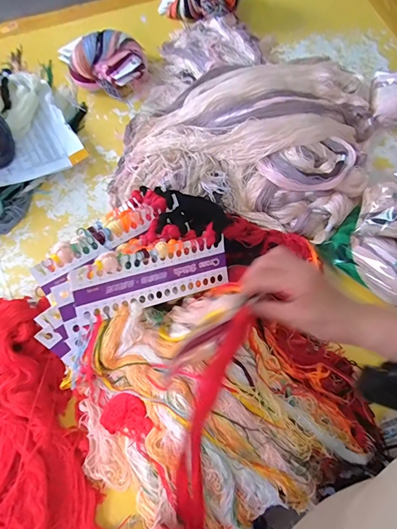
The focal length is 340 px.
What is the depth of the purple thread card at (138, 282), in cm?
51.2
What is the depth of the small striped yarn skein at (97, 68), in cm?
81.2
